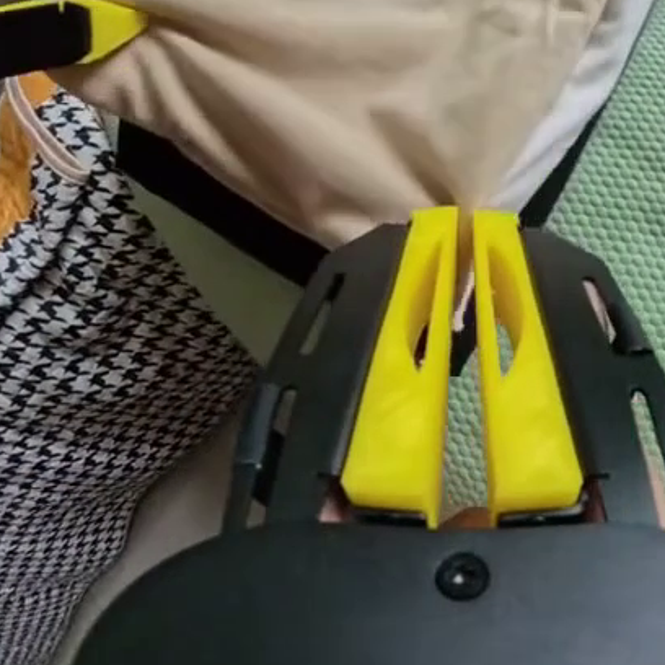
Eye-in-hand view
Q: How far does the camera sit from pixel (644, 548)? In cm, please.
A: About 4.7 centimetres from the camera.
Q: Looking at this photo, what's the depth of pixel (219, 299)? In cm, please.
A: 38.6 centimetres or so.
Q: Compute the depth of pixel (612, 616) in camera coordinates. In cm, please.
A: It's roughly 4.3 centimetres from the lens.
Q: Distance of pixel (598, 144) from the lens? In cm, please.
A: Roughly 22.2 centimetres from the viewpoint.
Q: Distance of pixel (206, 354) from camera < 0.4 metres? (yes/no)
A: No
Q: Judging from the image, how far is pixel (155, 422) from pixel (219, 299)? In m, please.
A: Around 0.447 metres, point to point.
